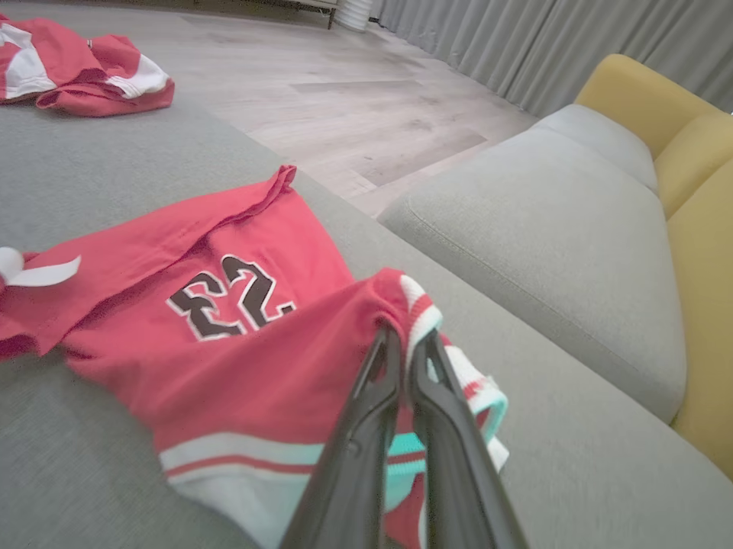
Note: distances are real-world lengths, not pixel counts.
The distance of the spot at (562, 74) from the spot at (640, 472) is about 3.53m.
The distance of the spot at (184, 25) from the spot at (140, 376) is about 2.20m.
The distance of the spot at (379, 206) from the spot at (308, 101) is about 0.75m.
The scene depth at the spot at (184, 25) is 1.89m.
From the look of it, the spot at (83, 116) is 0.42m from the camera.
